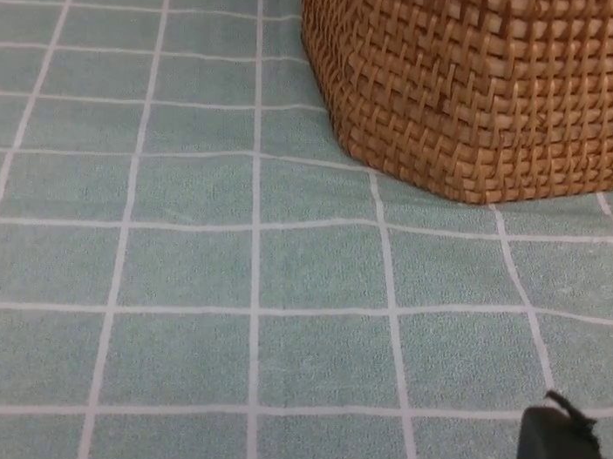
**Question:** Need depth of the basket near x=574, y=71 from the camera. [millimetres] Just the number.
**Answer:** 281

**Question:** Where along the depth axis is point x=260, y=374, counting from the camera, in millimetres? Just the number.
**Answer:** 245

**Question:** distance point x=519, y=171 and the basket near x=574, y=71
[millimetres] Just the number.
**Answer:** 43

